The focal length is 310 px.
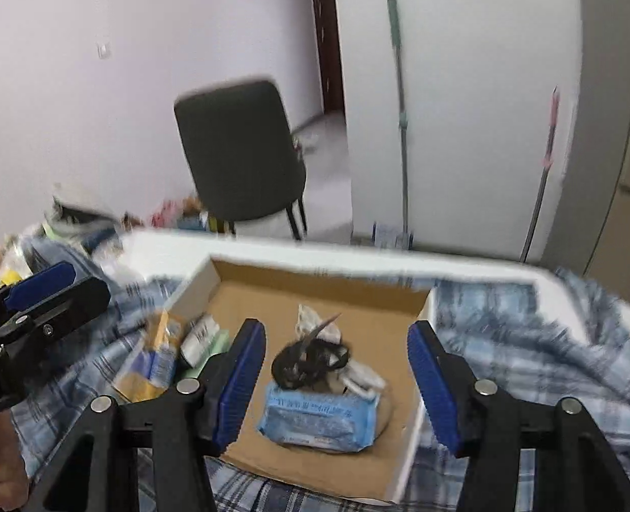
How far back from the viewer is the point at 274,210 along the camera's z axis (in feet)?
3.899

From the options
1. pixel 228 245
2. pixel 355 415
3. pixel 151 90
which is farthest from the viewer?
pixel 151 90

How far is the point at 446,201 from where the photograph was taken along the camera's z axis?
1.272m

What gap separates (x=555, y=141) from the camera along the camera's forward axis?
2.918 feet

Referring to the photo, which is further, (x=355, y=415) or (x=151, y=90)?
(x=151, y=90)

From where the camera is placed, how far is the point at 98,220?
0.480 m

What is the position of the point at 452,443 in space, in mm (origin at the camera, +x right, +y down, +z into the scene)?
(34, 48, 63)

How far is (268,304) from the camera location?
32.6 cm

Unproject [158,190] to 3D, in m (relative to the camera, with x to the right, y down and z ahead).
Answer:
(-1.047, -0.425, 1.863)

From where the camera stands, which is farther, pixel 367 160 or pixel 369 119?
pixel 367 160

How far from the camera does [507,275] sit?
0.325 metres

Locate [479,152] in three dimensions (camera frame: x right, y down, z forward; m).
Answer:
(0.656, -0.414, 1.076)

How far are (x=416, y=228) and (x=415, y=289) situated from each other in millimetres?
1225

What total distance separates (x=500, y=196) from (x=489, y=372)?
3.844 ft

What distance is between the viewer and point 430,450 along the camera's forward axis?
193 mm

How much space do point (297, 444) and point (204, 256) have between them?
300 millimetres

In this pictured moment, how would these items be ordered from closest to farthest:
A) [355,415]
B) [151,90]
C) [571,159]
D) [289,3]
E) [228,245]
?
[355,415] → [228,245] → [571,159] → [151,90] → [289,3]

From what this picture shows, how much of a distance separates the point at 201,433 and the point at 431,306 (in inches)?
8.73

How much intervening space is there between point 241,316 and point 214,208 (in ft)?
3.027

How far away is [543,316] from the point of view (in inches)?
10.46

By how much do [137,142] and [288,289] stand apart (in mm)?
1825

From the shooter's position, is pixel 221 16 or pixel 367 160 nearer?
pixel 367 160

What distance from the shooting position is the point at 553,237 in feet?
3.459
